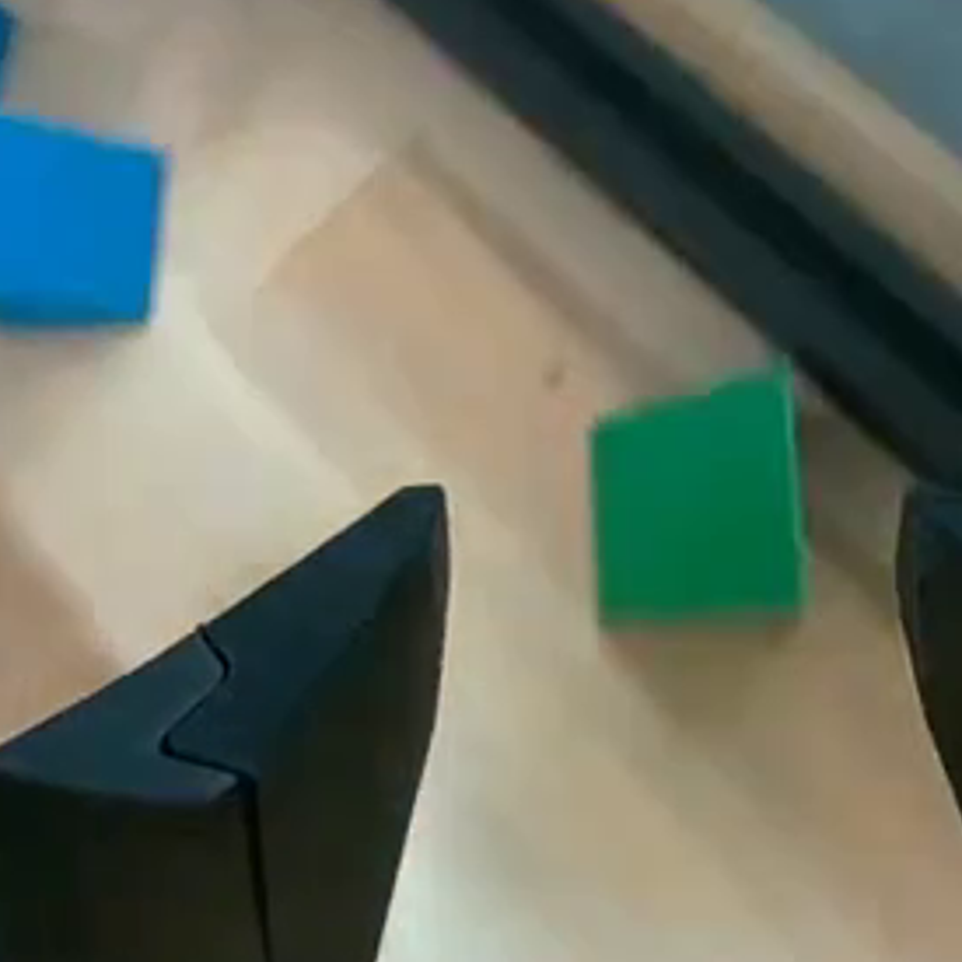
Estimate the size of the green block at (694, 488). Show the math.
Real span ≈ 3.1 cm
Opposite edges: (688, 392), (704, 619)
Span in pixels = √((704 - 688)² + (619 - 392)²) = 228 px
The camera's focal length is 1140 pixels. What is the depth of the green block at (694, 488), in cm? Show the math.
Distance = focal length × real span / span in pixels = 1140 × 3.1 / 228 = 15.5 cm
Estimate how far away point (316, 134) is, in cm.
19.5
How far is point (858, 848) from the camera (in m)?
0.154
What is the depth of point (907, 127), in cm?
17.4
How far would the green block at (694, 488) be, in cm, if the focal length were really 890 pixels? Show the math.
Distance = focal length × real span / span in pixels = 890 × 3.1 / 228 = 12.1 cm
